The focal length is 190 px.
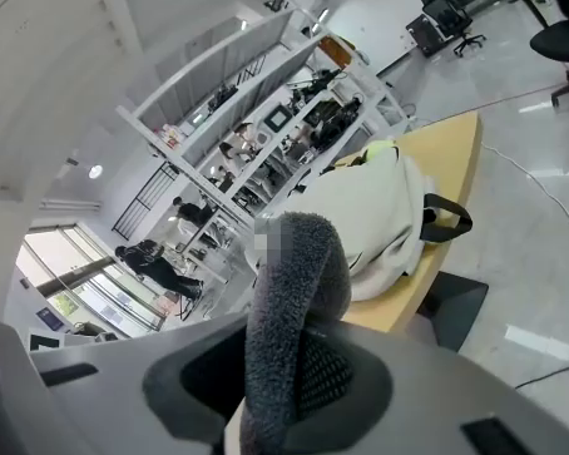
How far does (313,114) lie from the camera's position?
255.4 centimetres

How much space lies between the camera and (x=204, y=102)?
160.4 centimetres

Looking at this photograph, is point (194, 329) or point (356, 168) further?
point (356, 168)

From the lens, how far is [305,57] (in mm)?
1583

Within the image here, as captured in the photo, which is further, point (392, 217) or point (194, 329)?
point (392, 217)

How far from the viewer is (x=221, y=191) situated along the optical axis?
1.268 meters

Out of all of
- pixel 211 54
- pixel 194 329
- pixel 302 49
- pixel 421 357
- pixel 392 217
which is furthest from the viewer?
pixel 302 49

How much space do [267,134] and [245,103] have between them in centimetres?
42.6

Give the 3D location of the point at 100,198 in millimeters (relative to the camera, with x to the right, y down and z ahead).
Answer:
(-6536, -983, 5017)

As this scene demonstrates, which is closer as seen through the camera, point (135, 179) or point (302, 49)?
point (302, 49)

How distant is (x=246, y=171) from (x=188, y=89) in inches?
36.45

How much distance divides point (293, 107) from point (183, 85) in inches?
35.93

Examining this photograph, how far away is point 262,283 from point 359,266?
216mm

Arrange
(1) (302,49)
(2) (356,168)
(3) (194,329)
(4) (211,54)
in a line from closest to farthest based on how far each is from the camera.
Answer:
1. (3) (194,329)
2. (2) (356,168)
3. (4) (211,54)
4. (1) (302,49)

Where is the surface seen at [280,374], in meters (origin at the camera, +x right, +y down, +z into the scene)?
(-0.001, 0.062, 0.069)

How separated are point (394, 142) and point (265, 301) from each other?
0.606 metres

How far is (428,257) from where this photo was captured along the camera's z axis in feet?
0.764

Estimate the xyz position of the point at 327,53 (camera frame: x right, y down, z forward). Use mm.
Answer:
(552, -2088, 1762)

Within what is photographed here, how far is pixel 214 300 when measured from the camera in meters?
2.378

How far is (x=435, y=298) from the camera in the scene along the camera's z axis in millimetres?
730

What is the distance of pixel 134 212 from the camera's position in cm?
555.3

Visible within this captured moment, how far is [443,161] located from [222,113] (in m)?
1.272

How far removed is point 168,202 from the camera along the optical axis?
19.046 feet
